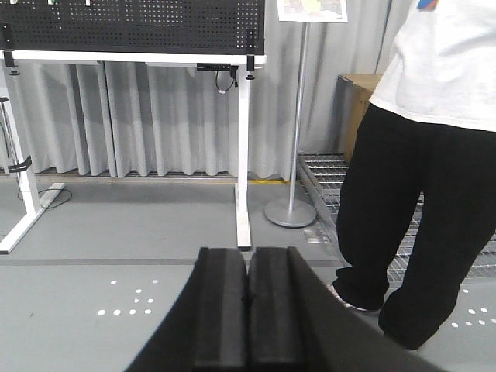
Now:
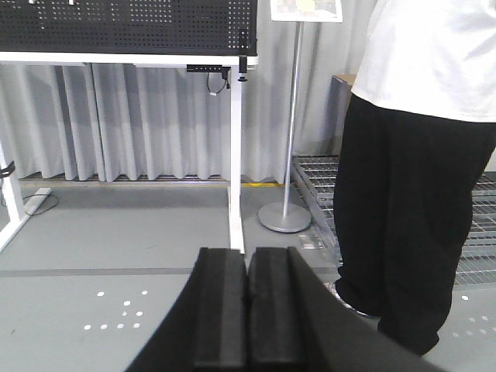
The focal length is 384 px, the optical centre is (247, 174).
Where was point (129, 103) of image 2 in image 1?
[140, 101]
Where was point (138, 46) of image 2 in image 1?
[150, 46]
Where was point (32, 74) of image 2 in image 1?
[47, 73]
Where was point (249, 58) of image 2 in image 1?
[256, 57]
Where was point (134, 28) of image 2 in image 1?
[147, 28]
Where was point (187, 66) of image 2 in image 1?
[197, 64]
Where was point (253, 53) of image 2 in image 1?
[260, 52]
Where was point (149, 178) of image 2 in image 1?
[159, 174]
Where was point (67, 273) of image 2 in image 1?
[81, 263]
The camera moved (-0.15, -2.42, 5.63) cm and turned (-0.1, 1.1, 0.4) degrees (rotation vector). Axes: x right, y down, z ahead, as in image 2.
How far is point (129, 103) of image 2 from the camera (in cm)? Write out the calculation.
In image 1: (140, 101)
Lens distortion: small
Corrected for the turn = (140, 101) rotated by (0.1, -1.1, -0.4) degrees = (131, 101)
Disparity in x = 131 - 129 = 2 px, too small to triangulate
Depth ~ 214.8 cm
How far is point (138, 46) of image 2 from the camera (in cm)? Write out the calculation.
In image 1: (150, 46)
Lens distortion: small
Corrected for the turn = (150, 46) rotated by (0.1, -1.1, -0.4) degrees = (141, 45)
Disparity in x = 141 - 138 = 3 px, too small to triangulate
Depth ~ 136.5 cm
